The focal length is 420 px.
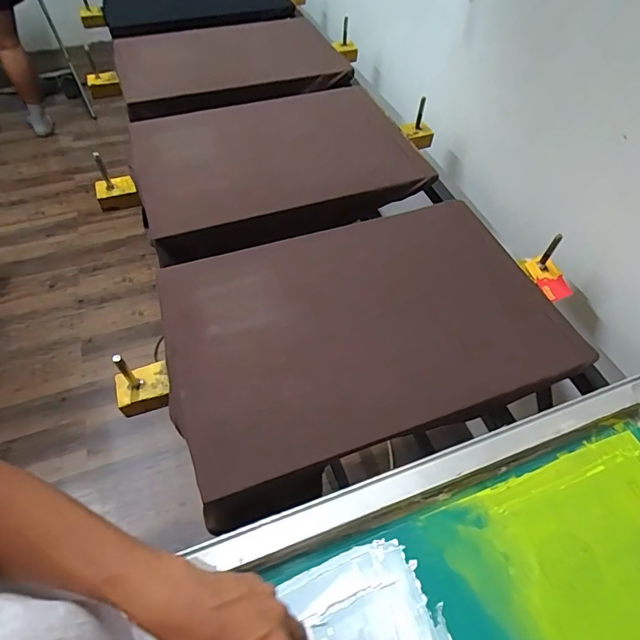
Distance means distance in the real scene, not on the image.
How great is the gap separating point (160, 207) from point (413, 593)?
943mm

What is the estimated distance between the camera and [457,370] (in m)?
0.673

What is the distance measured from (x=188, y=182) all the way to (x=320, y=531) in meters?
0.846

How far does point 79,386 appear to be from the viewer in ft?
5.051

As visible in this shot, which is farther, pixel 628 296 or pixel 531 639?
pixel 628 296

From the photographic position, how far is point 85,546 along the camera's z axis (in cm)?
33.3

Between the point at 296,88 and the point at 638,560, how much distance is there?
4.222 feet

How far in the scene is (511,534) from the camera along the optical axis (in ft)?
1.656

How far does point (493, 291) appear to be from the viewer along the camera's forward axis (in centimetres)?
70.4

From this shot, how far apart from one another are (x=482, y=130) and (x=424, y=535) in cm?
94.4

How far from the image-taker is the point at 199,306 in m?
0.678

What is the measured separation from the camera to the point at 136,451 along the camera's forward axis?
4.528 ft

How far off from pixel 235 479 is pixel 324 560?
0.512 ft

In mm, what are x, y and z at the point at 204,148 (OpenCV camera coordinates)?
(-270, -401, 990)

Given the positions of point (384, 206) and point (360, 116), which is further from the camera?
point (360, 116)

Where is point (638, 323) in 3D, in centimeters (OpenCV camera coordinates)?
(58.3, 0.6, 77.6)

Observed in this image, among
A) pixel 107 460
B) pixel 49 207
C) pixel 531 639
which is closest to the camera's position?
pixel 531 639

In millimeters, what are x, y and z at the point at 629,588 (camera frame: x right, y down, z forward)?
(347, 302, 476)

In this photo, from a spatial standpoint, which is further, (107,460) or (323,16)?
(323,16)

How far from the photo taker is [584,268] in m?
0.845

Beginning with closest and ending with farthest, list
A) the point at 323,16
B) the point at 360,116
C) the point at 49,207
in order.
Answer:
the point at 360,116, the point at 323,16, the point at 49,207

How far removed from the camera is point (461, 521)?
1.674ft

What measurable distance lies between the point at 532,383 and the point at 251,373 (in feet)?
1.380
